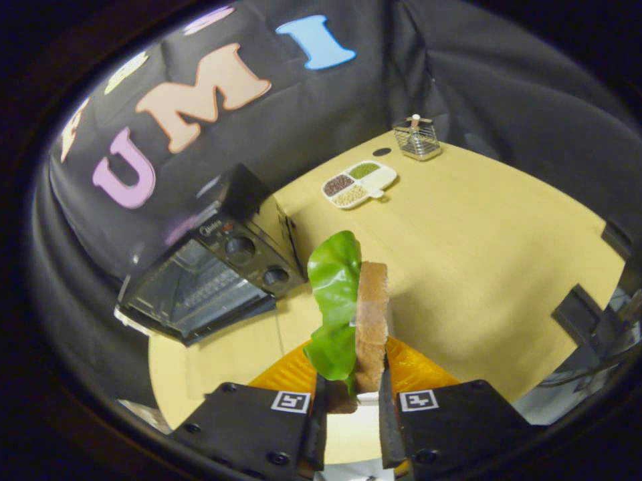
- Depth estimate for the orange plate at (414, 371), please. Report lengths in inches. Just the number.
= 3.1
- Depth estimate for the surface at (291, 117), please. Report lengths in inches. Just the number.
= 22.3
- Depth estimate for the surface at (433, 270), please. Report lengths in inches. Just the number.
= 9.8
- Depth estimate for the wooden table at (491, 267), please. Report lengths in inches. Just the number.
= 8.0
